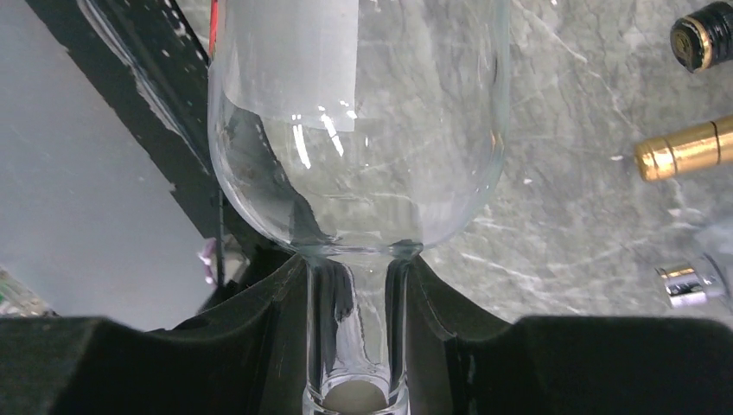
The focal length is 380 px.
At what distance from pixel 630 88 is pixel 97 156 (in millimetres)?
479

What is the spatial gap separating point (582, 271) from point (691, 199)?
0.106 m

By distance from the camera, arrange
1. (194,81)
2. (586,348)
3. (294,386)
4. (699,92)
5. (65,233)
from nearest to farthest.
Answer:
(586,348) → (294,386) → (699,92) → (194,81) → (65,233)

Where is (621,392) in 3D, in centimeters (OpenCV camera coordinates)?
(2.0, 1.5, 3.0)

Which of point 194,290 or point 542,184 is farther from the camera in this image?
point 194,290

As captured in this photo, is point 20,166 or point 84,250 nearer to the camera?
point 20,166

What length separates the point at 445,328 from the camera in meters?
0.068

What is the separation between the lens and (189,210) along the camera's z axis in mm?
401

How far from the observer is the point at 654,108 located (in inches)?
10.36

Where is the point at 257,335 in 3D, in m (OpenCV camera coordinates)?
(-0.021, 0.024, 0.069)

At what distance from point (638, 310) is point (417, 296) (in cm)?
39.1

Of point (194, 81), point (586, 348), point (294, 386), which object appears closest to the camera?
point (586, 348)

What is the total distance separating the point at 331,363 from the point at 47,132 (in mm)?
428

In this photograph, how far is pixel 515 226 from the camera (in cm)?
34.3

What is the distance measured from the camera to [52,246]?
1.606ft

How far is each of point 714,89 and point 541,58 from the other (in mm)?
116

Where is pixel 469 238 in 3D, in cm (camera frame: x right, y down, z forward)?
(9.2, 3.1, 35.9)

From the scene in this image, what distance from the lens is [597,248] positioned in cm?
34.1

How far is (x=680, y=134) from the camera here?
238 millimetres

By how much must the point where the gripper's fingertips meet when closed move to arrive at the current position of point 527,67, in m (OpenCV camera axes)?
(0.115, -0.116, 0.114)

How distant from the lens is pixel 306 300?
11.5cm

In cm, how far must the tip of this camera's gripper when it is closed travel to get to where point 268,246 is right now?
26.6

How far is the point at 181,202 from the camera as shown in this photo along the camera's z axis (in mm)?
396

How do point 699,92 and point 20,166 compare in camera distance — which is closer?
point 699,92

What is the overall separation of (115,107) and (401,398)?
36.5cm

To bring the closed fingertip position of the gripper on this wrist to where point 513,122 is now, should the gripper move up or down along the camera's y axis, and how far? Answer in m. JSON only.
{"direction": "up", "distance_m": 0.083}

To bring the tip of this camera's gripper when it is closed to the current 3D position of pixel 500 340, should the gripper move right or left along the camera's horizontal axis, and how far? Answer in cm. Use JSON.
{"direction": "right", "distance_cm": 1.9}
